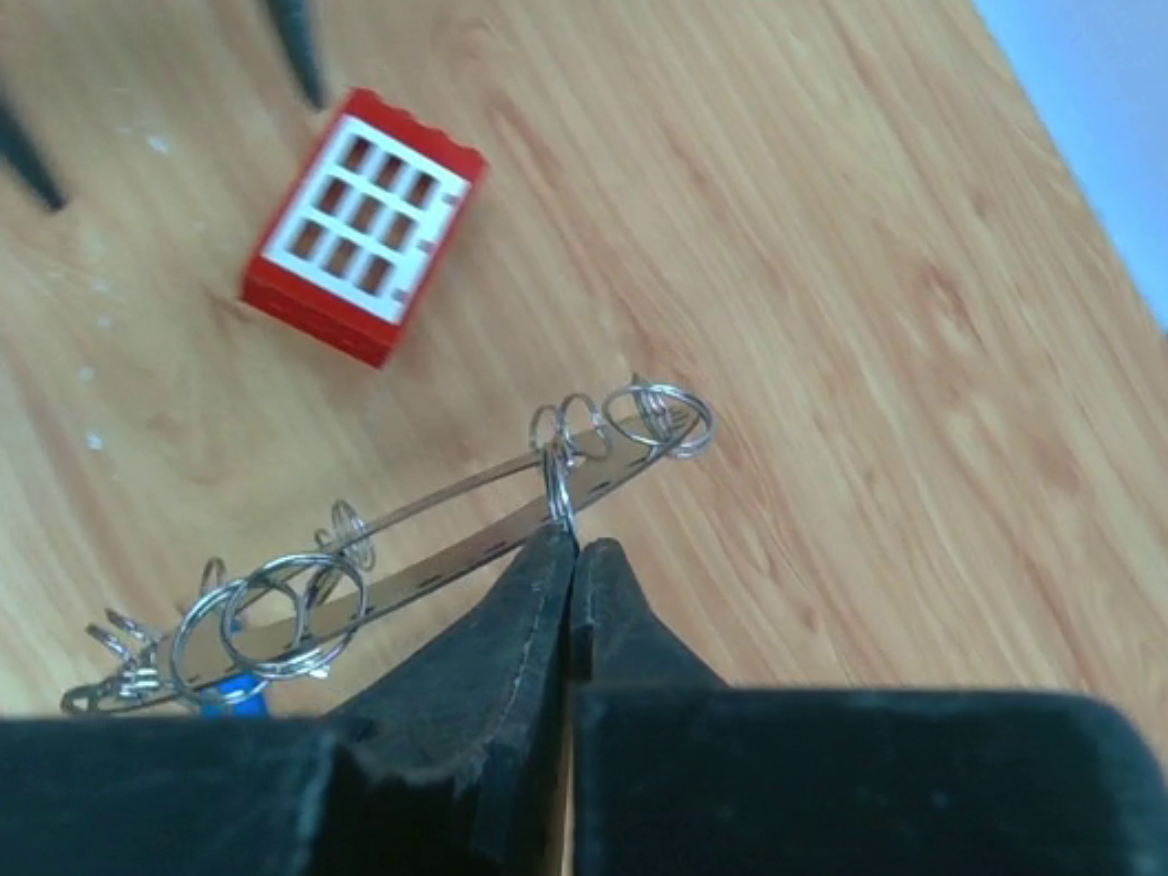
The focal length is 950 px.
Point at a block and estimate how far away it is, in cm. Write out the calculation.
Position in the image: (359, 231)
Edge pixels: (293, 188), (436, 264)
Size in pixels = √((436 − 293)² + (264 − 188)²) = 162 px
Real size ≈ 6.2 cm
Distance = focal length × real size / size in pixels = 950 × 6.2 / 162 = 36.4 cm
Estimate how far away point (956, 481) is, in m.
0.510
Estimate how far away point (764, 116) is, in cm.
51.6
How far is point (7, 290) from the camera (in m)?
0.351
